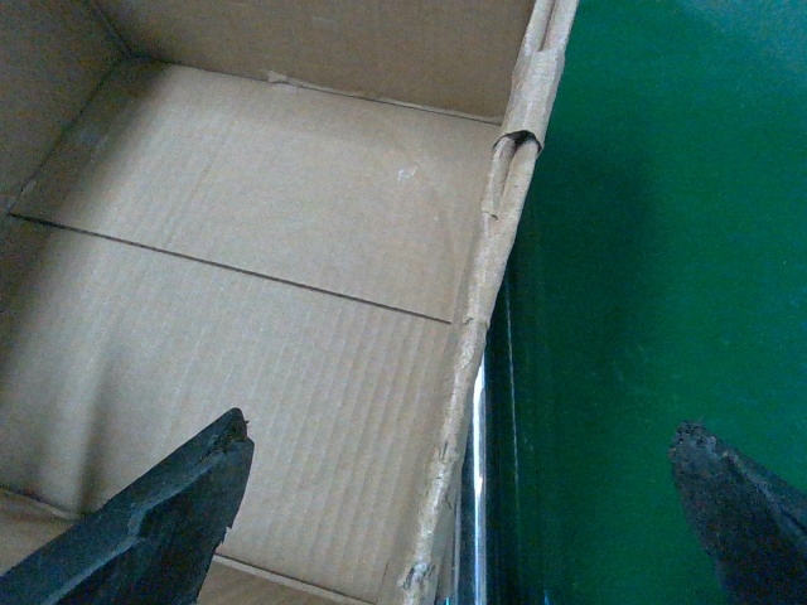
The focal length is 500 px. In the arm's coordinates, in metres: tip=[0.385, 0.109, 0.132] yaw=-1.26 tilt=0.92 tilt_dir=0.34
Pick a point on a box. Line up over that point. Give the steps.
Box: pixel (247, 223)
Going straight down, the gripper lands at: (457, 427)
Gap right in the image: about -0.121 m
Gap up in the image: about 0.153 m
Image right, in the arm's axes = (cos(yaw), sin(yaw)) = (cos(-1.26), sin(-1.26)) = (0.306, -0.952)
Image up, in the arm's axes = (-sin(yaw), cos(yaw)) = (0.952, 0.306)
Move = gap right * image right + gap up * image up = -0.121 * (0.306, -0.952) + 0.153 * (0.952, 0.306) = (0.109, 0.162) m
New position = tip + move = (0.385, 0.109) + (0.109, 0.162) = (0.494, 0.271) m
Distance to move = sqrt(0.109^2 + 0.162^2) = 0.195 m
Lined up to begin with (within 0.02 m)? 0.195 >= 0.02, so no
